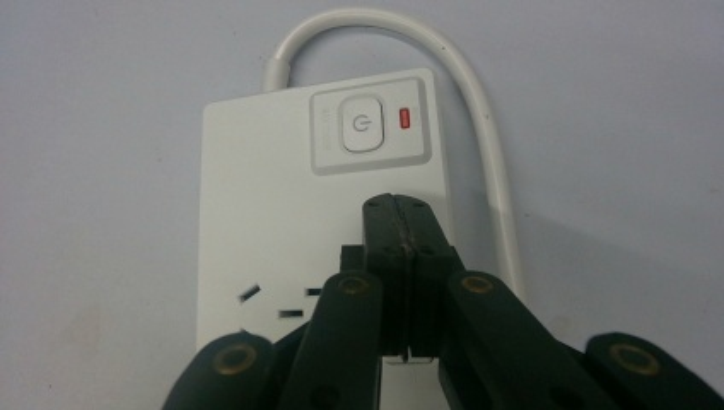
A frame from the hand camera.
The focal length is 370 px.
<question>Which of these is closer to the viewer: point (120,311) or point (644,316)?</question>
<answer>point (644,316)</answer>
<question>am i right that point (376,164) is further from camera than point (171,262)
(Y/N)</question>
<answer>N</answer>
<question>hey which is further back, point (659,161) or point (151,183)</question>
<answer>point (151,183)</answer>
